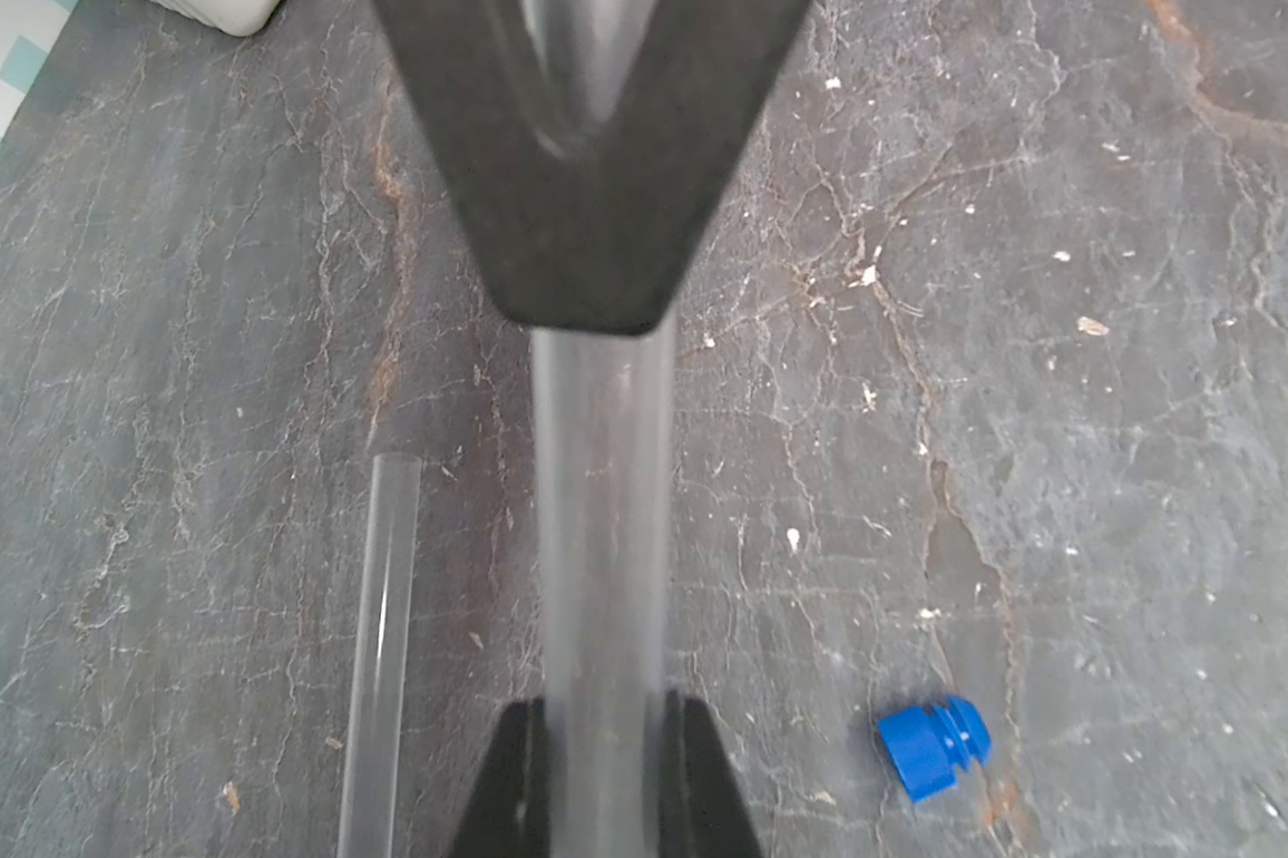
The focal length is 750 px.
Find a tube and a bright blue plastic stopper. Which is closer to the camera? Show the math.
Tube: pixel (392, 497), depth ≈ 24.5 cm
Bright blue plastic stopper: pixel (935, 739), depth ≈ 15.6 cm
Depths: 15.6 < 24.5
Closer to the camera: bright blue plastic stopper
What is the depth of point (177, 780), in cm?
23.9
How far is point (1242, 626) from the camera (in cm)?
15.5
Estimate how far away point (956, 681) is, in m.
0.170
